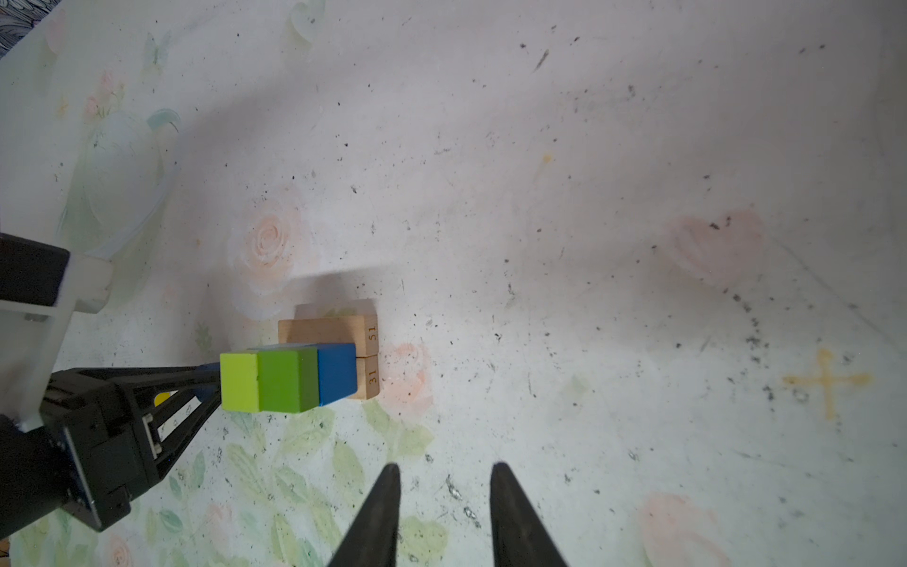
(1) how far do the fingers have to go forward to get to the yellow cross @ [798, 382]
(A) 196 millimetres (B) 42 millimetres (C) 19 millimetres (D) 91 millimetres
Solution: (B) 42 millimetres
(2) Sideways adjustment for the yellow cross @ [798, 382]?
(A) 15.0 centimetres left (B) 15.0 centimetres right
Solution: (B) 15.0 centimetres right
